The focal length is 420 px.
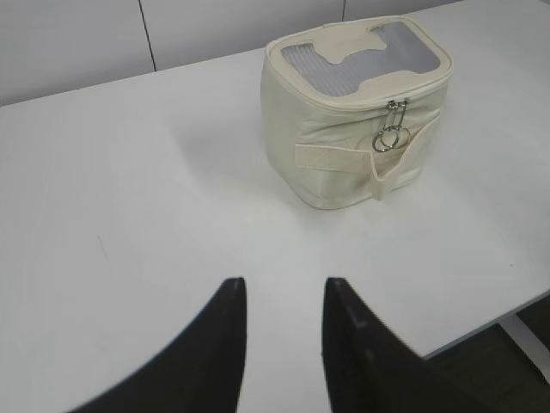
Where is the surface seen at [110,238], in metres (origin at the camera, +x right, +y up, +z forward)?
(-0.173, -0.049, 0.448)

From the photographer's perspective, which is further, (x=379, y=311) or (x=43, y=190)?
(x=43, y=190)

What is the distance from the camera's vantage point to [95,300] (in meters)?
0.398

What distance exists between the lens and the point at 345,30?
45.9cm

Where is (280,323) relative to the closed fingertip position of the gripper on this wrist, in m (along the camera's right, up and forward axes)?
(0.002, -0.082, 0.261)

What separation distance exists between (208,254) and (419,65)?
28.1 cm

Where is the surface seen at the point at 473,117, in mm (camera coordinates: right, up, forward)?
(274, 104, 589)

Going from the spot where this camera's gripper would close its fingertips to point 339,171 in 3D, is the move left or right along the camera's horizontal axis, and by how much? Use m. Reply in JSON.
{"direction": "right", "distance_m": 0.060}

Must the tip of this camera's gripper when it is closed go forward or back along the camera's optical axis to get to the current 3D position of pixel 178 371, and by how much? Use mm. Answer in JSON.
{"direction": "back", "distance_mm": 47}

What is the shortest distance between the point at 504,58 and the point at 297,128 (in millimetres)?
480

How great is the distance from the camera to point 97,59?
2.102ft

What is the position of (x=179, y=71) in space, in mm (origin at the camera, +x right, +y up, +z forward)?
(-154, 193, 681)

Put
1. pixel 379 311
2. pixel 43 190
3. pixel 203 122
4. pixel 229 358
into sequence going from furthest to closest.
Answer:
pixel 203 122 > pixel 43 190 > pixel 379 311 > pixel 229 358

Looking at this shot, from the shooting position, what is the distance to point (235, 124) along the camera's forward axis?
0.585 m

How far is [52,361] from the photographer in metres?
0.358

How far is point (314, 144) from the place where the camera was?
1.319ft

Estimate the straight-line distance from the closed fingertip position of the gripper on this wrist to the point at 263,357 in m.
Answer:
0.261

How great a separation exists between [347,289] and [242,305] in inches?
1.07

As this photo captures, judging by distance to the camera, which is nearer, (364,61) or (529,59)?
(364,61)

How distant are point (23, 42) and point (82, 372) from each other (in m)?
0.460

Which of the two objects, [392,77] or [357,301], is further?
[392,77]

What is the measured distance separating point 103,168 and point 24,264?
14.6 cm

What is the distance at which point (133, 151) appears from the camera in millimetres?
545

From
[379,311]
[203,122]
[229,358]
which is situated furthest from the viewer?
[203,122]

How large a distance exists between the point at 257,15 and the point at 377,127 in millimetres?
421

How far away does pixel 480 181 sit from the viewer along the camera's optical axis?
1.652 feet

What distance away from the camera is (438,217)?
46.5 centimetres
